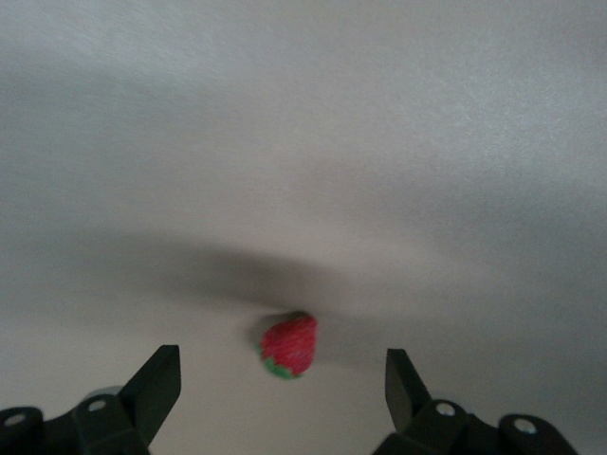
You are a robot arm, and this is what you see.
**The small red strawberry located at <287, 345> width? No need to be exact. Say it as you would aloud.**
three centimetres

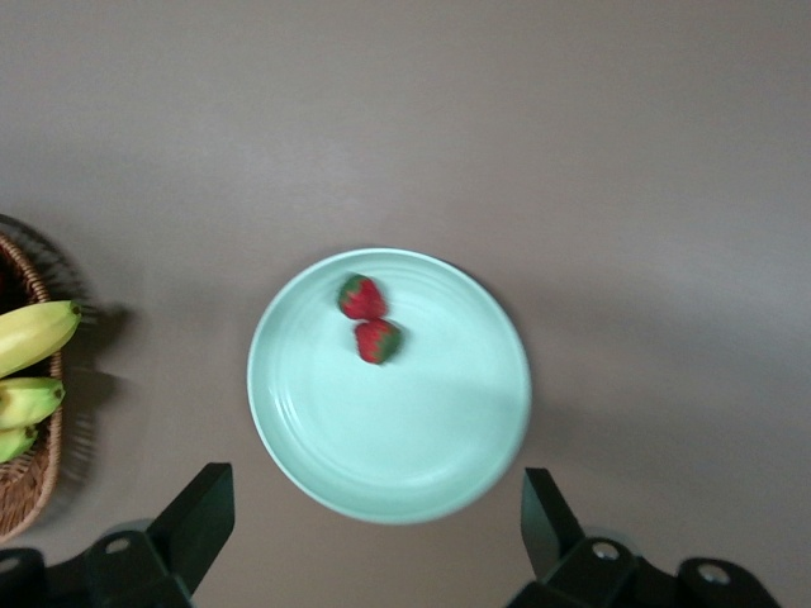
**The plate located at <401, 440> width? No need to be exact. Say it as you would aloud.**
twenty centimetres

